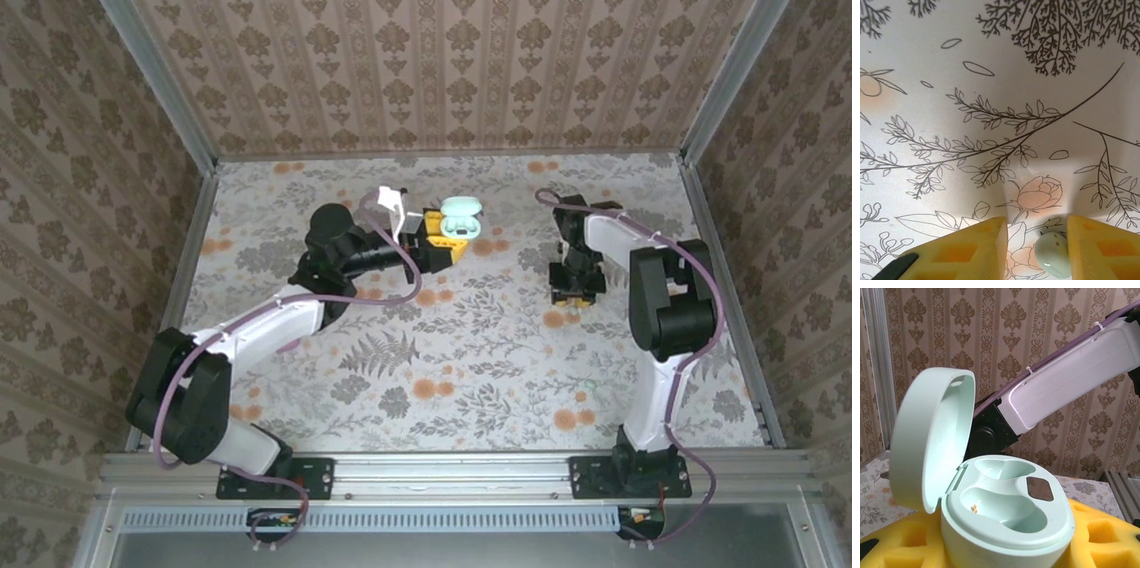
What is the fingertip distance to the single mint earbud seen at <1051, 255>? -> 14 mm away.
